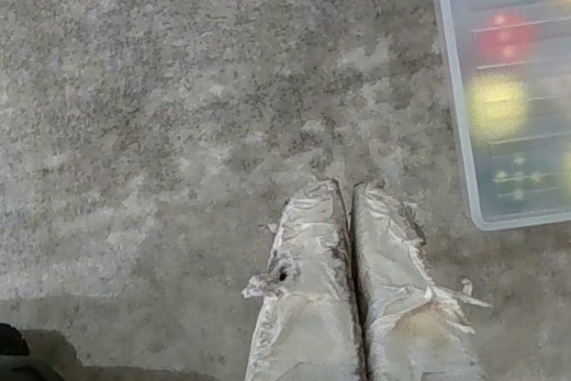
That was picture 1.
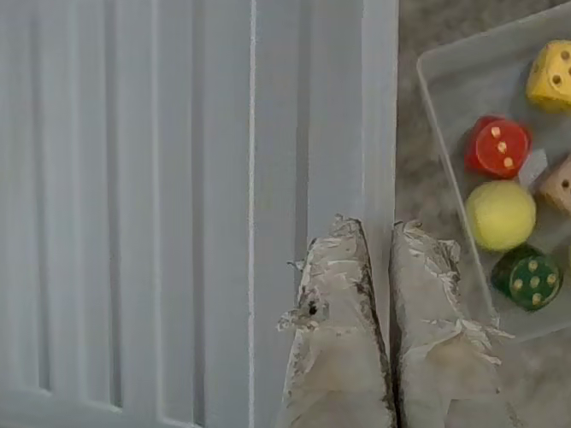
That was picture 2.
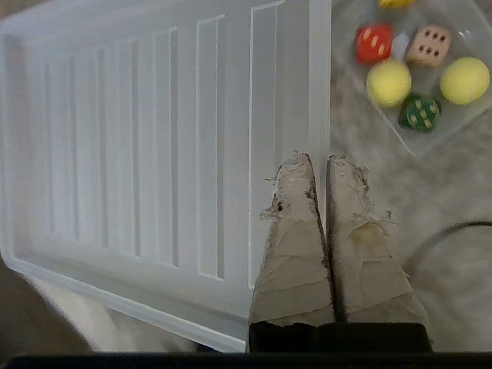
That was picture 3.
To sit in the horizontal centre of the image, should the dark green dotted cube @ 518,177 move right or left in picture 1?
left
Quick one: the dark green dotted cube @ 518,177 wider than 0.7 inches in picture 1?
yep
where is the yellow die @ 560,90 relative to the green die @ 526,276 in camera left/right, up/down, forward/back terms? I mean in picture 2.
right 0.9 inches / up 6.5 inches / back 0.9 inches
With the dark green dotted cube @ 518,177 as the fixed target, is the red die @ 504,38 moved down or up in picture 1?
down
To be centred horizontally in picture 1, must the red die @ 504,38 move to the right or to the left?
left
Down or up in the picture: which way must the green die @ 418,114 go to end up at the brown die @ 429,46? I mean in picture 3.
up
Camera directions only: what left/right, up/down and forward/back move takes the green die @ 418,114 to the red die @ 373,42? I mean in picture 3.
left 2.7 inches / up 4.1 inches / back 0.3 inches
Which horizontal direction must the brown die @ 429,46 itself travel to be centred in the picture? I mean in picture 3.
left
